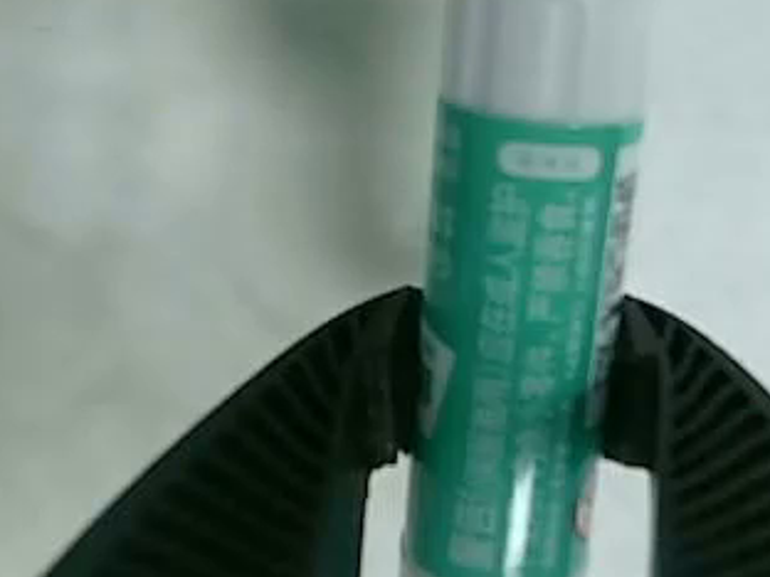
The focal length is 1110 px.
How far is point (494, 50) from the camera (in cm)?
11.6
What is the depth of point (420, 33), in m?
0.155
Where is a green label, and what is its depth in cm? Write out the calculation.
Pixel: (534, 196)
Endpoints: (423, 343), (604, 362)
Span in pixels = sqrt((604 - 423)^2 + (362 - 343)^2) = 182 px
Actual span ≈ 2.1 cm
Depth = focal length * actual span / span in pixels = 1110 * 2.1 / 182 = 12.8 cm
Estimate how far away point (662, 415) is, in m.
0.114
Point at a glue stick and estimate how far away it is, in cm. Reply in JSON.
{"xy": [544, 40], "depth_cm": 11.4}
